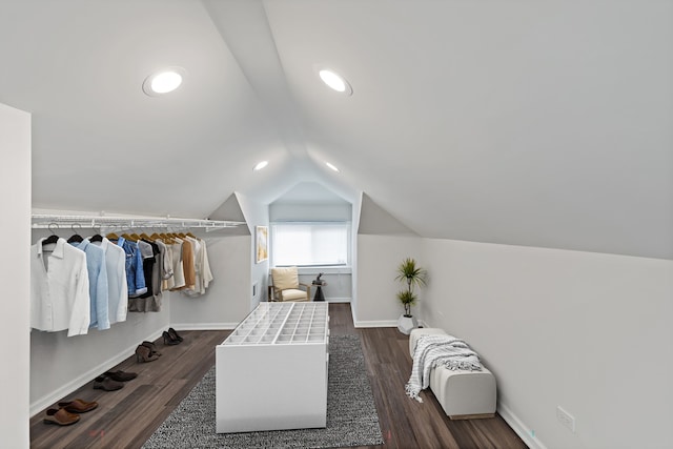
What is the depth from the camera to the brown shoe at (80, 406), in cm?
297.5
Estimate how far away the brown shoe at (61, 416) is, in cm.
281.2
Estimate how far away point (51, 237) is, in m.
2.691
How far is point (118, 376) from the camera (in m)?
3.590
